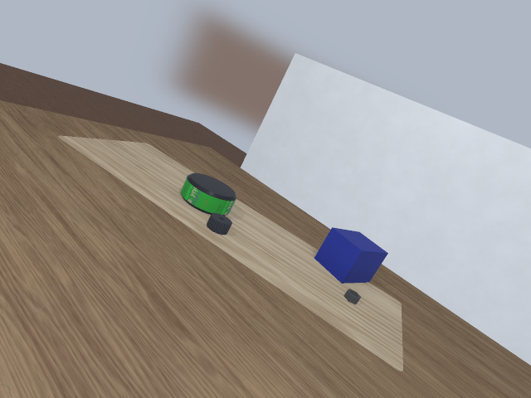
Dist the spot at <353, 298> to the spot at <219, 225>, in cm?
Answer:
21.0
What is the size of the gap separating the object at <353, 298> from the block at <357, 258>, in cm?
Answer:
2.9
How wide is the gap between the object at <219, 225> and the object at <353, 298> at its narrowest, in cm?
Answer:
18.6
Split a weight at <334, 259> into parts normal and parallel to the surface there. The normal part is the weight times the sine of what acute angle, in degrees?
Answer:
0
